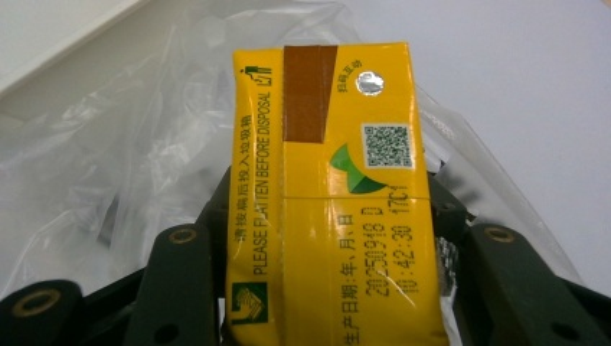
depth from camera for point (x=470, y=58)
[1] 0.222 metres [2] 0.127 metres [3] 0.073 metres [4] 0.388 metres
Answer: [1] 0.222 metres
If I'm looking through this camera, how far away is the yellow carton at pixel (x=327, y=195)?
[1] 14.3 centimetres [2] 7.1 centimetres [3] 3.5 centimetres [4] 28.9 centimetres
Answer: [2] 7.1 centimetres
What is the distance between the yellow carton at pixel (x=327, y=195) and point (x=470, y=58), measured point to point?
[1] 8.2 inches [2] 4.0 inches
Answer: [1] 8.2 inches
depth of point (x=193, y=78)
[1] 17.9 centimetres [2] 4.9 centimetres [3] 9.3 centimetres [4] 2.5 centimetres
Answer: [1] 17.9 centimetres
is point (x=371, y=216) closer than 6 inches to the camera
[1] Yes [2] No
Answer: [1] Yes
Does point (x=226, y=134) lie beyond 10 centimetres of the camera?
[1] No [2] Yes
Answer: [2] Yes
